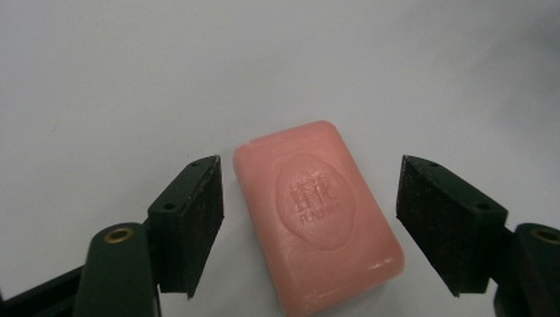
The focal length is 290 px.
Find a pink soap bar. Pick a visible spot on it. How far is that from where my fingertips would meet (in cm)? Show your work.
Where the fingertips would meet: pixel (304, 177), depth ≈ 11.4 cm
Pink soap bar: pixel (332, 247), depth ≈ 11.3 cm
Forward = object depth - fingertip depth = 11.3 - 11.4 = -0.1 cm
Right of the fingertips ≈ 1.1 cm
Down from the fingertips ≈ 2.8 cm
Total distance = √(forward² + right² + down²) = √((-0.1)² + 1.1² + 2.8²) = 3.0 cm
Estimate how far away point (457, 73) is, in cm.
19.5
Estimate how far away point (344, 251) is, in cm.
11.3
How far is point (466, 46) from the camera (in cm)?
20.8
